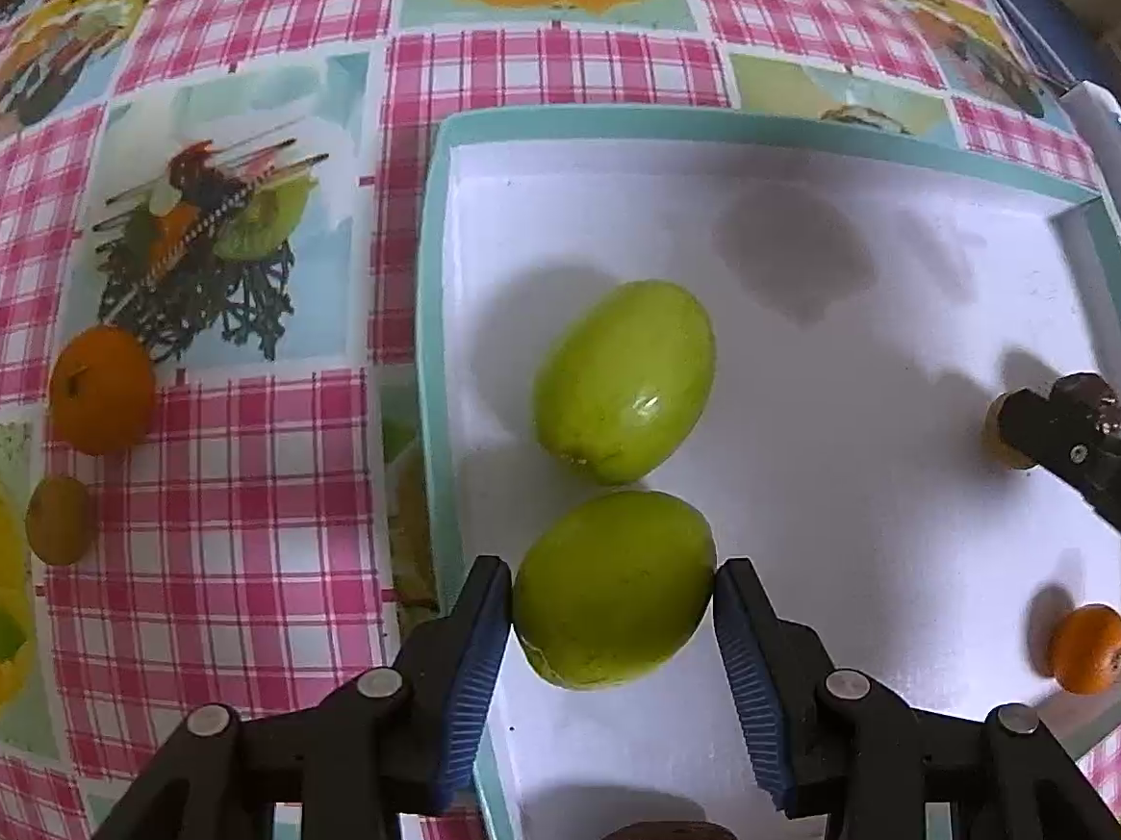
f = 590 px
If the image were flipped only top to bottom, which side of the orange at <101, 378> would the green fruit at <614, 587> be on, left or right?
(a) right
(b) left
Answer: a
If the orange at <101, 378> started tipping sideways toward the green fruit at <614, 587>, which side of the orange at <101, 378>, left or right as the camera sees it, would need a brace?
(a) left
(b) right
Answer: b
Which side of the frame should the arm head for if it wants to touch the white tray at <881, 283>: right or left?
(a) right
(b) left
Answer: a
